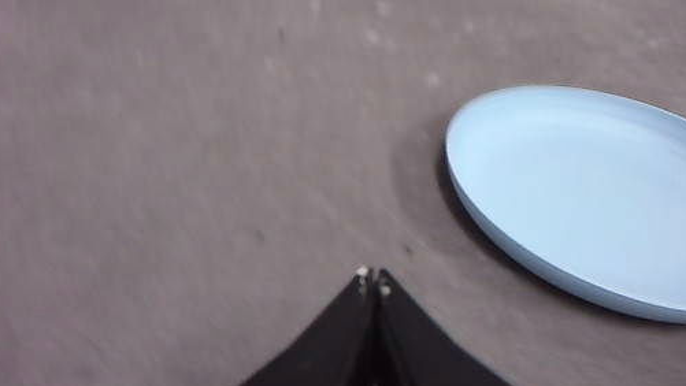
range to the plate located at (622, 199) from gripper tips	276mm.
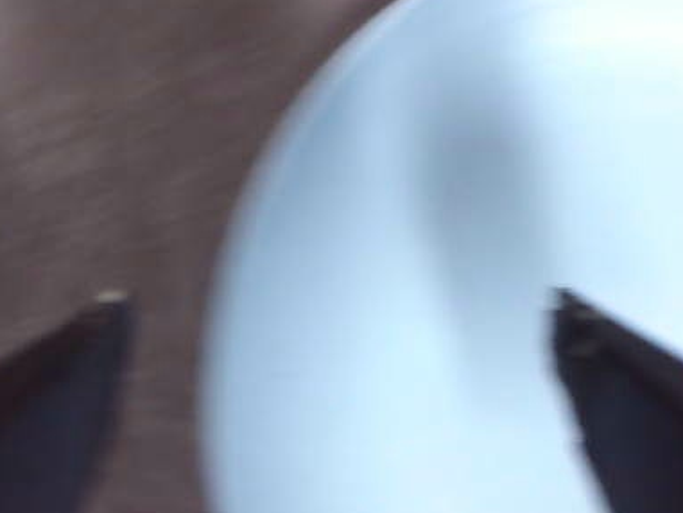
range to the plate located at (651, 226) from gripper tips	113mm.
